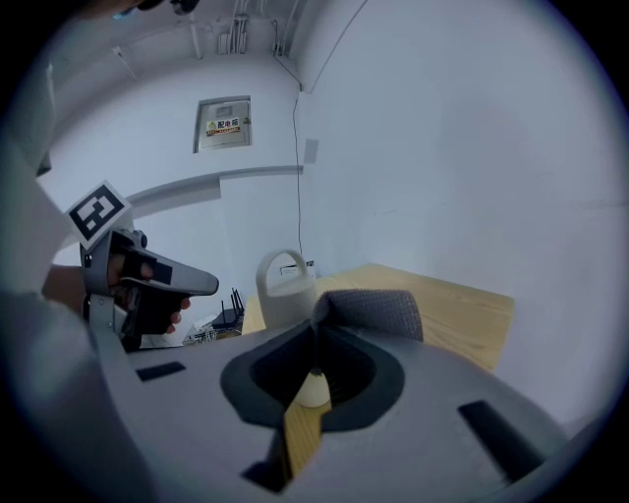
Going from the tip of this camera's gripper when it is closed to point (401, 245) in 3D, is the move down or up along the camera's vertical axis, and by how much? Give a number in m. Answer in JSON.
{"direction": "up", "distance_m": 0.064}

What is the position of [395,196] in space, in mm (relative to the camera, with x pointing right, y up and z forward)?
(306, 196, 513)

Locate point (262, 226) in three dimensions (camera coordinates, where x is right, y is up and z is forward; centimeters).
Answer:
(-39.8, 16.2, 107.1)

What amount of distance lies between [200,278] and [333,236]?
3.152 ft

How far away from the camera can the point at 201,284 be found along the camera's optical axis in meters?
0.138

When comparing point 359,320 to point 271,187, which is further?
point 271,187

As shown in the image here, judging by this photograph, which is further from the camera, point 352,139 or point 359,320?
point 352,139

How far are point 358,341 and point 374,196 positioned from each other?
0.658 metres

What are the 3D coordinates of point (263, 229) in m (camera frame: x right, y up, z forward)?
(-0.391, 0.140, 1.076)

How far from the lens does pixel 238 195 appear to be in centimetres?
98.4

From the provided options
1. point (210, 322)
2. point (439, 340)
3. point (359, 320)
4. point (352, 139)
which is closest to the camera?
point (359, 320)

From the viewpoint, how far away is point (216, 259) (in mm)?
1040

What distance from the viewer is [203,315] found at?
1.012m

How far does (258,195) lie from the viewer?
1.036 metres

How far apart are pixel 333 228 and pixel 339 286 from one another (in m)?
0.580

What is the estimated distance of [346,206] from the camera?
0.834 m

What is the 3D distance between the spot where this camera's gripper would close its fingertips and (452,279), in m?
0.505

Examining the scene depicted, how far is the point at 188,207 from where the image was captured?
3.045 feet

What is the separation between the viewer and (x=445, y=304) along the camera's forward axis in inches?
11.19

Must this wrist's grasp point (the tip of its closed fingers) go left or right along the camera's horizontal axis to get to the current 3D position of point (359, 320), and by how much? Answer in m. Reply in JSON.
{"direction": "right", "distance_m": 0.037}

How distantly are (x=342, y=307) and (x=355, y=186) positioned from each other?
74.4cm

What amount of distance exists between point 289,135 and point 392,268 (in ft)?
3.956

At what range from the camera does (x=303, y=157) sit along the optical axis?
3.451 ft

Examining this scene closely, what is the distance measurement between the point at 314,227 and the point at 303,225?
3.92 inches

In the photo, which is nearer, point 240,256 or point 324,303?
point 324,303

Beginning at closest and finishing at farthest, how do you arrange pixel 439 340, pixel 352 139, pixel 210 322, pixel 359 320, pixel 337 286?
pixel 359 320 < pixel 439 340 < pixel 337 286 < pixel 352 139 < pixel 210 322

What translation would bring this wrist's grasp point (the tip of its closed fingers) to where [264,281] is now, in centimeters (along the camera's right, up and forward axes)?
(-3.5, 2.5, 1.1)
